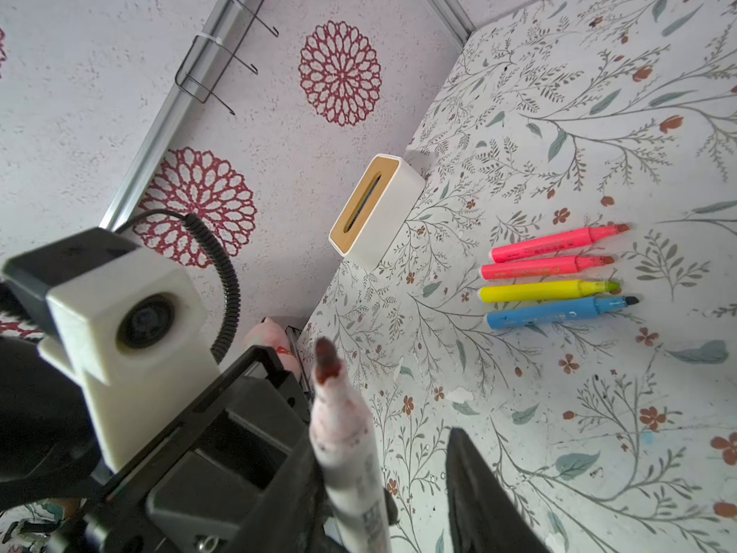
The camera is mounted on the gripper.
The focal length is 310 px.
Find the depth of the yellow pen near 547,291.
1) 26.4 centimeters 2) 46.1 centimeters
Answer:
1
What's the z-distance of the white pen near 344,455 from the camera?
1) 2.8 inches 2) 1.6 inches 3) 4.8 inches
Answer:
1
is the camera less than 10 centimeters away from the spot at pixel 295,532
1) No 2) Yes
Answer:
2
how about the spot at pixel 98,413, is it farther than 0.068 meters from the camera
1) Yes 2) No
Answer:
1
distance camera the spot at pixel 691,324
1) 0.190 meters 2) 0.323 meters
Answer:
1
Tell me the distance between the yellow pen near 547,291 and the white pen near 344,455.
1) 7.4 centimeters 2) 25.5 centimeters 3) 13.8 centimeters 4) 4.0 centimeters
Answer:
2
